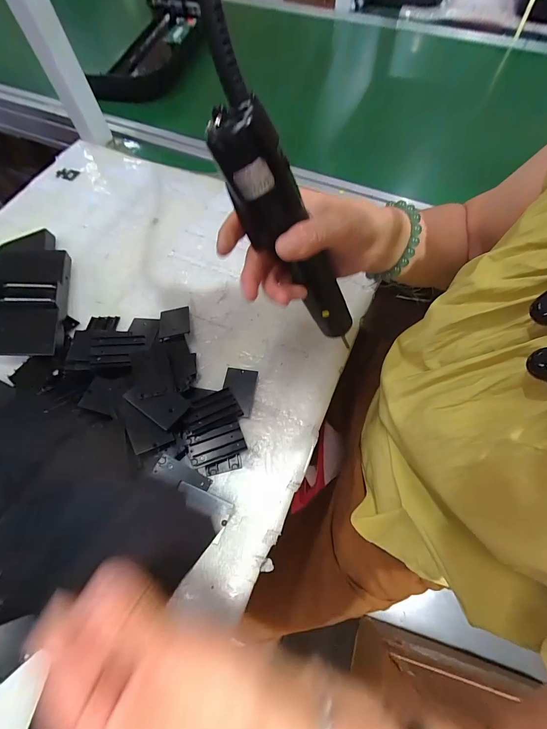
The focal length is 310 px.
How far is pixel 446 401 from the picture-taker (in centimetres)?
22.3

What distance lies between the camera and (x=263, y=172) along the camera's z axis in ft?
0.585

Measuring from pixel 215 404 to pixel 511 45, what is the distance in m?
1.078

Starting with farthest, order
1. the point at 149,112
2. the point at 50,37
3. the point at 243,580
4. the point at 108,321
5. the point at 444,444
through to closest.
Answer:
1. the point at 149,112
2. the point at 50,37
3. the point at 108,321
4. the point at 243,580
5. the point at 444,444

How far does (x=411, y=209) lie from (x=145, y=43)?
2.603ft

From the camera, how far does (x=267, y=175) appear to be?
0.180 metres

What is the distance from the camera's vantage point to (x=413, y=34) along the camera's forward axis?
71.4cm

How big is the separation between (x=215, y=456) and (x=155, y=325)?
18.3 centimetres

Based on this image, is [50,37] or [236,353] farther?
[50,37]

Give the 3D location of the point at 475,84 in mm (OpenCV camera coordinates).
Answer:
(502, -694, 773)

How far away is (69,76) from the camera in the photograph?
0.505m

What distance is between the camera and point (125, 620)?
0.483 ft

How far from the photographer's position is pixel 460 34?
703 mm

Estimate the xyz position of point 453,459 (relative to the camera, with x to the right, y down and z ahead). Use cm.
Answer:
(12.2, 6.5, 20.5)

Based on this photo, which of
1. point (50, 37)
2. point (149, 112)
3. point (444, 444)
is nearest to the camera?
point (444, 444)

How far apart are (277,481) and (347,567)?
0.720ft

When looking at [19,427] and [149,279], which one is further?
[149,279]

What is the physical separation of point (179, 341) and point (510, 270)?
31.7 centimetres

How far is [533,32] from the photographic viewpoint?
2.306ft

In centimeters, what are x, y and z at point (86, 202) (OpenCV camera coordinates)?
(-29.7, -25.6, 50.6)

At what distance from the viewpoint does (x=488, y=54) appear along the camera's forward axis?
0.741m

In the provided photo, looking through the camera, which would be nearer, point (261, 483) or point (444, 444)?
point (444, 444)

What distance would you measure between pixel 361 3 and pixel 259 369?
1.098 m
